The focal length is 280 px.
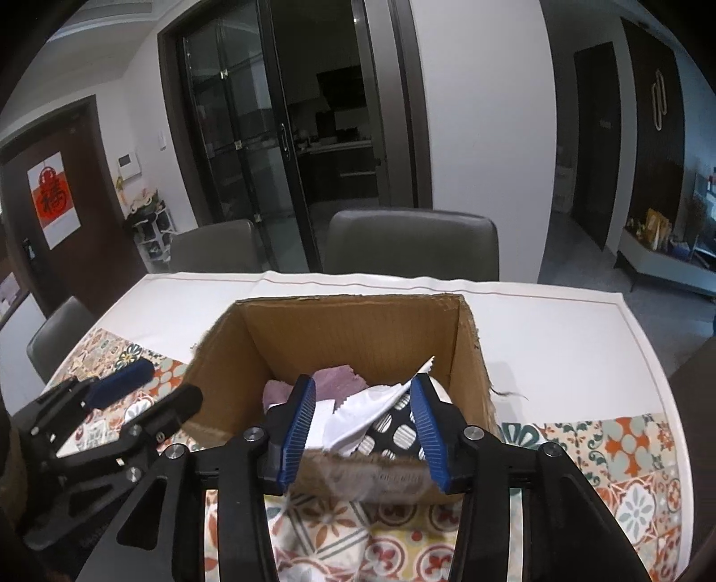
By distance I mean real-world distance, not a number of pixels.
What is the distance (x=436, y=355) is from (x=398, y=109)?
1251 millimetres

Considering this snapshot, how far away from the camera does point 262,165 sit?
1387 mm

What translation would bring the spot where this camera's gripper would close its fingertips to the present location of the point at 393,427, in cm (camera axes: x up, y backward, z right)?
(-5.9, -7.7, 2.4)

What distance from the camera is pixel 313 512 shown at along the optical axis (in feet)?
0.723

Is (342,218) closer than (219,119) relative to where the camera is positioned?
Yes

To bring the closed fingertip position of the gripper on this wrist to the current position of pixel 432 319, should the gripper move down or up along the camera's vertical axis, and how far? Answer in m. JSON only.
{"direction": "up", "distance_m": 0.027}

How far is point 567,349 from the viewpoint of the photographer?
32.7 centimetres

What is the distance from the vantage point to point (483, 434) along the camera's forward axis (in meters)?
0.075

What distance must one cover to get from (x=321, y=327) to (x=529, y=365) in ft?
0.924

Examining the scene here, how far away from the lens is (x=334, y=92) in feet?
8.466

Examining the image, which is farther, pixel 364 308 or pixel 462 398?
pixel 364 308

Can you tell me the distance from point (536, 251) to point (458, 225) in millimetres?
961

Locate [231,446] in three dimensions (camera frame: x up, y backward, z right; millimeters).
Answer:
(-42, -70, -40)

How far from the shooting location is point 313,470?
15.4 centimetres

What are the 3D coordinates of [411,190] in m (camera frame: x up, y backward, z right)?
(0.585, -1.272, 0.248)

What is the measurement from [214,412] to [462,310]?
241 millimetres

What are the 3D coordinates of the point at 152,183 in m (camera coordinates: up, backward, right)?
(0.944, -1.481, -1.584)

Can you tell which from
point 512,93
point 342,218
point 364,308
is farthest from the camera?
point 512,93

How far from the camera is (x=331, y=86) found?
8.261 feet

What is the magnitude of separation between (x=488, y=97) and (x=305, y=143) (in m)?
2.870

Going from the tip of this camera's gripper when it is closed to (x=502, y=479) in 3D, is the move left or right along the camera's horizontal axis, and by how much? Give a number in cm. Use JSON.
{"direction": "right", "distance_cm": 3.6}

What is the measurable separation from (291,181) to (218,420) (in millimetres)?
1437

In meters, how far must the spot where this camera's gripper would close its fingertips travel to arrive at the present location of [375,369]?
0.170

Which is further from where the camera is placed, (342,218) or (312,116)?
(312,116)

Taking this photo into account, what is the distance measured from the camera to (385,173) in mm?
1371

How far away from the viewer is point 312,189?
3.190 meters

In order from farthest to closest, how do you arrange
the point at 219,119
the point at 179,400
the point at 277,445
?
the point at 219,119
the point at 179,400
the point at 277,445
